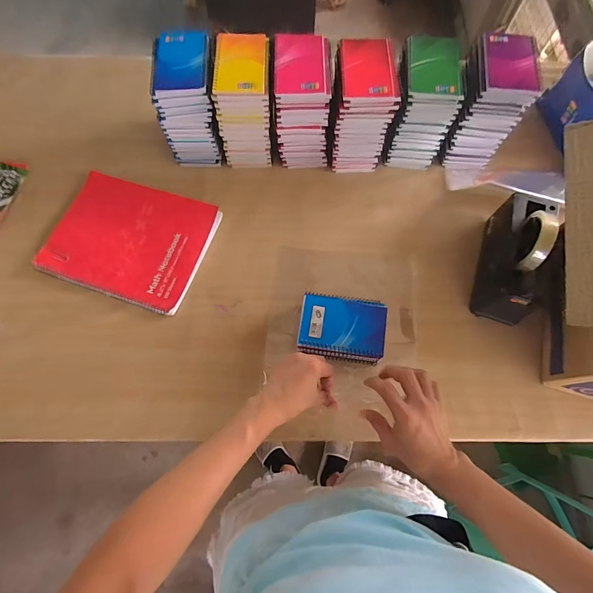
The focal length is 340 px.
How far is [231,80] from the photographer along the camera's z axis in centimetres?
54.4

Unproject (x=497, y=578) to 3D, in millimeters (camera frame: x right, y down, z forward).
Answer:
(119, 167, 200)

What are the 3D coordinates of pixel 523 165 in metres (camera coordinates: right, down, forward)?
(0.525, -0.304, 0.779)

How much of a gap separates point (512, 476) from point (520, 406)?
954mm

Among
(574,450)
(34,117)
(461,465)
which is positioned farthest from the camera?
(574,450)

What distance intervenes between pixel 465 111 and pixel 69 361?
2.638 feet

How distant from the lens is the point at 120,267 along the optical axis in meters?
0.61

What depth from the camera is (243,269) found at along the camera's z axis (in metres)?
0.61

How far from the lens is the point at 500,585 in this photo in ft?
0.64

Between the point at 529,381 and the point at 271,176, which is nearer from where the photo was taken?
the point at 529,381

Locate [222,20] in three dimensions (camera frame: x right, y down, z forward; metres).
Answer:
(-0.451, -1.683, 2.054)

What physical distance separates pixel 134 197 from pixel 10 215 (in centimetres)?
25.9

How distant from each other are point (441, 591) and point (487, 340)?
47.0 cm

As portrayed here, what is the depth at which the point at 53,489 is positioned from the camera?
1.32 meters

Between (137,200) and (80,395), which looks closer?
(80,395)

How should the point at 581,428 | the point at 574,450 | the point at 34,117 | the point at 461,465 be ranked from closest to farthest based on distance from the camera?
the point at 461,465
the point at 581,428
the point at 34,117
the point at 574,450

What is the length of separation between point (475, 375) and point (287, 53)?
2.041ft

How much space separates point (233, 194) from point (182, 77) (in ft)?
0.67

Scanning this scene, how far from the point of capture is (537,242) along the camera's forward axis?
520 millimetres

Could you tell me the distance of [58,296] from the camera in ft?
1.95

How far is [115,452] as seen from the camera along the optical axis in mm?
1365

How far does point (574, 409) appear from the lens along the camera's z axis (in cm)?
55.1

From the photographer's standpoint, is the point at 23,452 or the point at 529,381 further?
the point at 23,452
